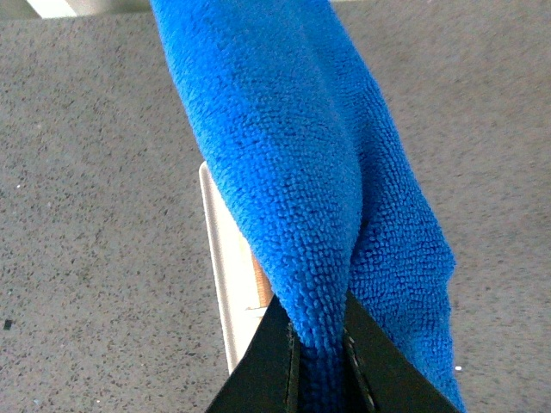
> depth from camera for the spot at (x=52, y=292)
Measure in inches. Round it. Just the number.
10
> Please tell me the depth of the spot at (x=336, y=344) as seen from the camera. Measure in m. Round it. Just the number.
0.07
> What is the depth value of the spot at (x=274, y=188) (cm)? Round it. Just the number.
8
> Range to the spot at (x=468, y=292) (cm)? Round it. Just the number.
27
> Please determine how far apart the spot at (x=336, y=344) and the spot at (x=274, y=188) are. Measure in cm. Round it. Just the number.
4
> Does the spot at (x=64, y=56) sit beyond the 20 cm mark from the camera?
yes
